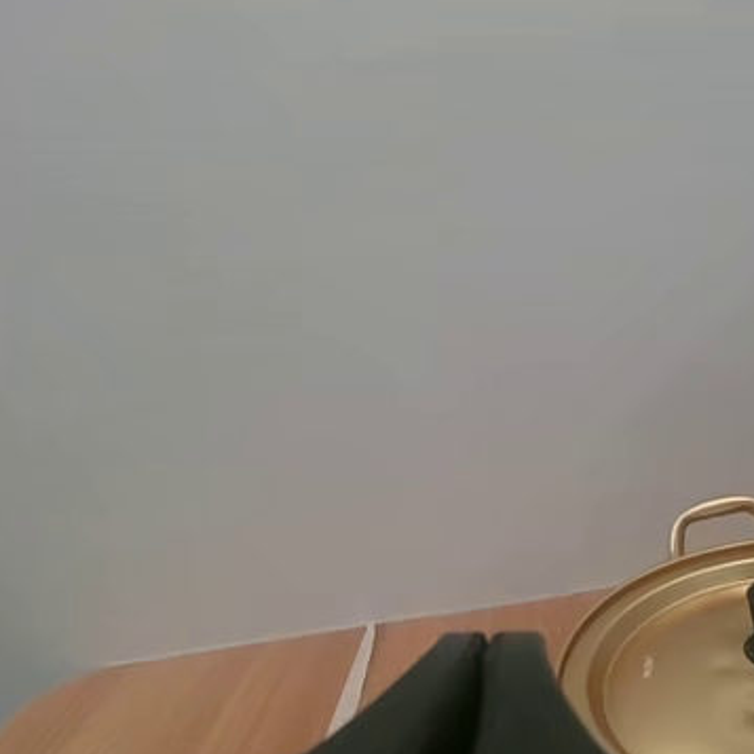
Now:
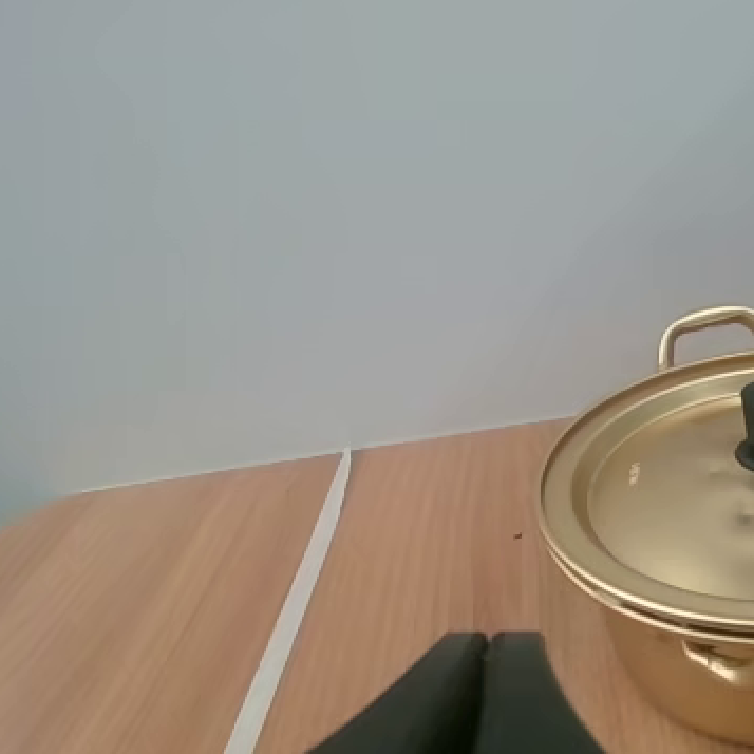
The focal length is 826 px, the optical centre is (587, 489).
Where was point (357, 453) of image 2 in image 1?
[381, 627]
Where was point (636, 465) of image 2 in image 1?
[649, 658]
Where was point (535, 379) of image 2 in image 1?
[553, 556]
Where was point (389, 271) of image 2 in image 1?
[416, 458]
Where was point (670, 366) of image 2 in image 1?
[681, 554]
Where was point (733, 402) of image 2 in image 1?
[742, 592]
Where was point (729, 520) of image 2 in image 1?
[739, 718]
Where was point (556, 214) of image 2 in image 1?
[573, 406]
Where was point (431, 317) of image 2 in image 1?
[455, 500]
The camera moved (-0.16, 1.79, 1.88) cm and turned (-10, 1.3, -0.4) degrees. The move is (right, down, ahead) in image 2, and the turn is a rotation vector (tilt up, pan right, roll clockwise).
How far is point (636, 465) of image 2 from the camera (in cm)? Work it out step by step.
In image 1: (649, 658)
Lens distortion: small
Without the rotation = (649, 658) rotated by (10, -1.3, 0.4) degrees = (628, 512)
Disparity in y = 512 − 465 = 47 px
Pixels from centre = 512 − 489 = 23 px
Depth = (focal length × move down − pixels from centre × move ahead) ÷ disparity = (826 × 1.79 − 23 × 1.88) ÷ 47 = (1478.54 − 43.24) ÷ 47 = 1435.3 ÷ 47 = 30.5 cm
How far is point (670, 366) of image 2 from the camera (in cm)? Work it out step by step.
In image 1: (681, 554)
Lens distortion: small
Without the rotation = (681, 554) rotated by (10, -1.3, 0.4) degrees = (662, 410)
Disparity in y = 410 − 366 = 44 px
Pixels from centre = 410 − 489 = -79 px
Depth = (focal length × move down − pixels from centre × move ahead) ÷ disparity = (826 × 1.79 − (-79) × 1.88) ÷ 44 = (1478.54 − (-148.52)) ÷ 44 = 1627.06 ÷ 44 = 37.0 cm
